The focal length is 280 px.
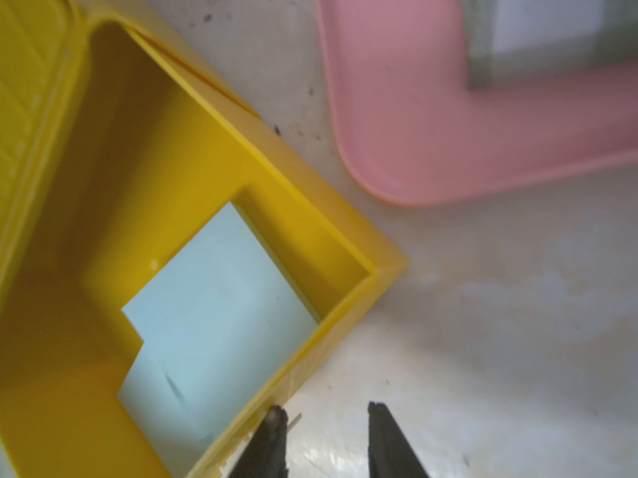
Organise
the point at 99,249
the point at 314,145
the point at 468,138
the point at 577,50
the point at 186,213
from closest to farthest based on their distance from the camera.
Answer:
the point at 577,50, the point at 468,138, the point at 314,145, the point at 186,213, the point at 99,249

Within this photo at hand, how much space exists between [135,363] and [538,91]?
23.3 centimetres

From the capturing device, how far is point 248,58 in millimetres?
152

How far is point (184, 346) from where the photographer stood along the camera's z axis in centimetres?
15.4

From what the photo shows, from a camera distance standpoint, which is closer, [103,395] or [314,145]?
[314,145]

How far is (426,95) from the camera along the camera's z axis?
0.111 meters

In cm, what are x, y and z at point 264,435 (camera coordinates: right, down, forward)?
(-1.5, 5.1, 7.6)

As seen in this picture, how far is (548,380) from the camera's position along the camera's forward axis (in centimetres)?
9.5

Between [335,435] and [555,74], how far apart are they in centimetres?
16.1

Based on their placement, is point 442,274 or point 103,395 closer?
point 442,274

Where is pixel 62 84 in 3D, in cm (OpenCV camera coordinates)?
(-7.9, -4.4, 9.0)

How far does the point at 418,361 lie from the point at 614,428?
2.53 inches

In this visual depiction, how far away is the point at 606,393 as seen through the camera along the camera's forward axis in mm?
88

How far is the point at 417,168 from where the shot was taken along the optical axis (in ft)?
0.371

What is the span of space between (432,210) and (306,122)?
7.2cm

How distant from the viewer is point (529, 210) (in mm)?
98

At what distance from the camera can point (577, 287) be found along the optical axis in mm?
92

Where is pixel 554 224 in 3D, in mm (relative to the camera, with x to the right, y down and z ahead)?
(83, -5, 95)

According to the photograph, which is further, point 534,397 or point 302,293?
point 302,293

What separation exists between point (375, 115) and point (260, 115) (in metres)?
0.062

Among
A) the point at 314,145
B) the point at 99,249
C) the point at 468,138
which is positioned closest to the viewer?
the point at 468,138

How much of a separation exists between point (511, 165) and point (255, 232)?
0.112 meters

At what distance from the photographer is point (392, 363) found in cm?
11.8
